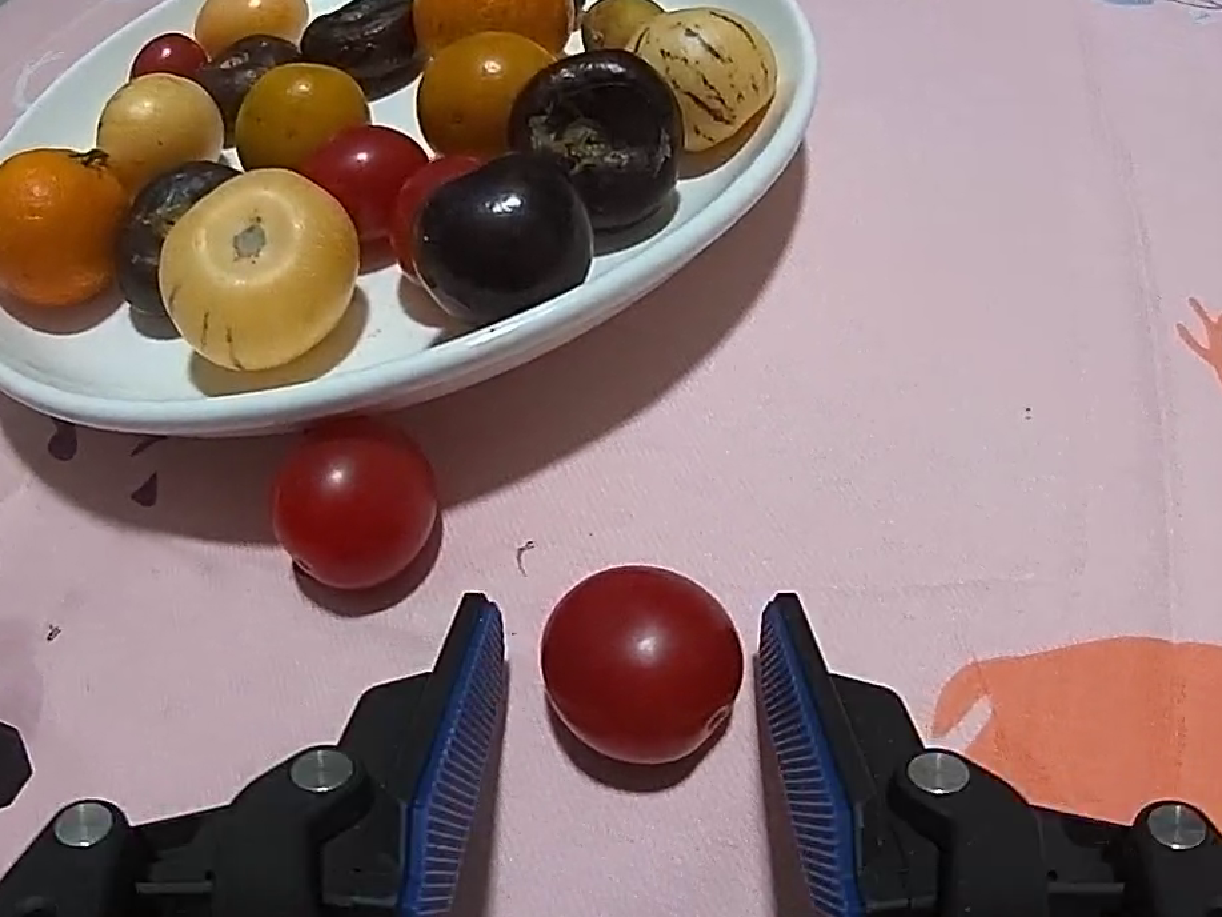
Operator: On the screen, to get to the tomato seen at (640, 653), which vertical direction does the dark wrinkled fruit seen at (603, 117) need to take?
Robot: down
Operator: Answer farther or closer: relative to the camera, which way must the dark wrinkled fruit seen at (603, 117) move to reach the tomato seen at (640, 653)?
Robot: closer
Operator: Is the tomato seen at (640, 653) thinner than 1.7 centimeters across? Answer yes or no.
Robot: no
